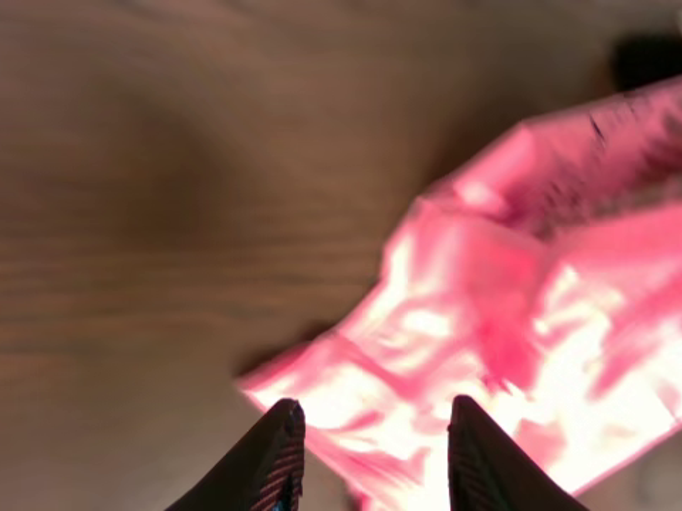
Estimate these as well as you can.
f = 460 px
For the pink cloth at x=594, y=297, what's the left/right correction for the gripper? Right by 0.12 m
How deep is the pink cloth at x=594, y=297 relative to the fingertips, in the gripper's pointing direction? 0.14 m
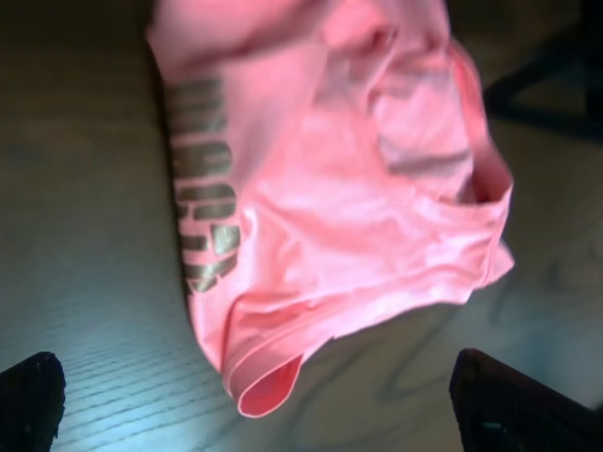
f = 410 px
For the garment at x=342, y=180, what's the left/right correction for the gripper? Right by 0.06 m
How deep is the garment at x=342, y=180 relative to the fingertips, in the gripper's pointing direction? 0.17 m
